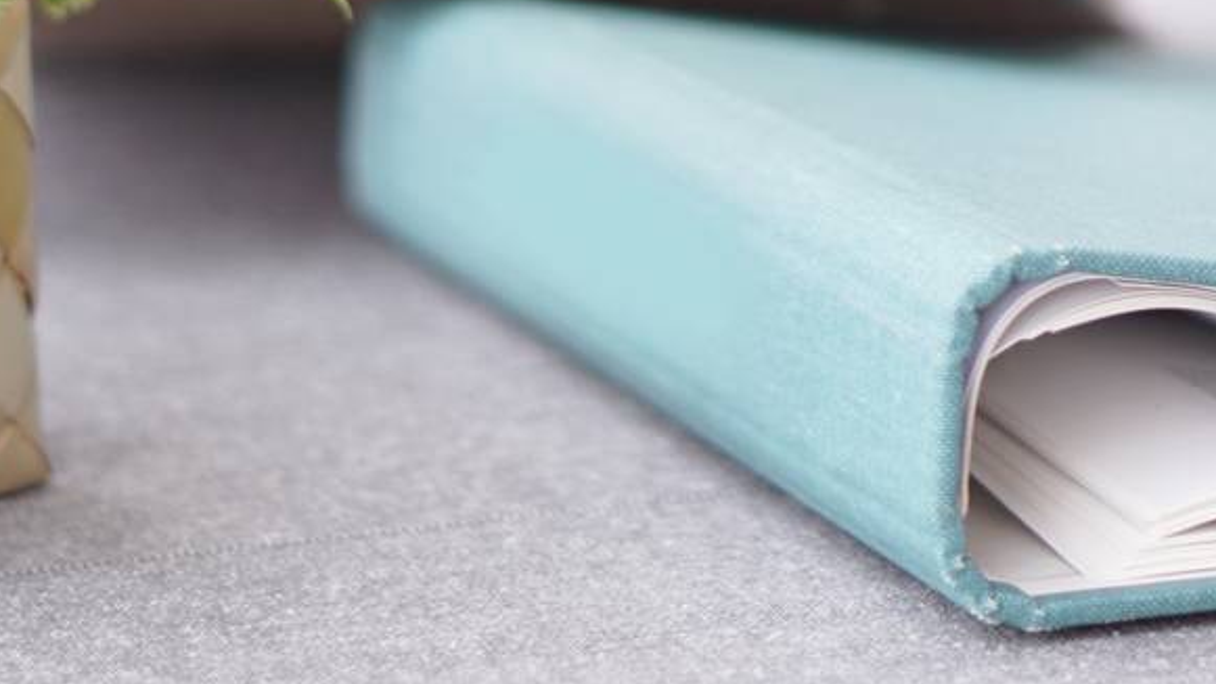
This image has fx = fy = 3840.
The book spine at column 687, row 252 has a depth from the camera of 24.4 inches.
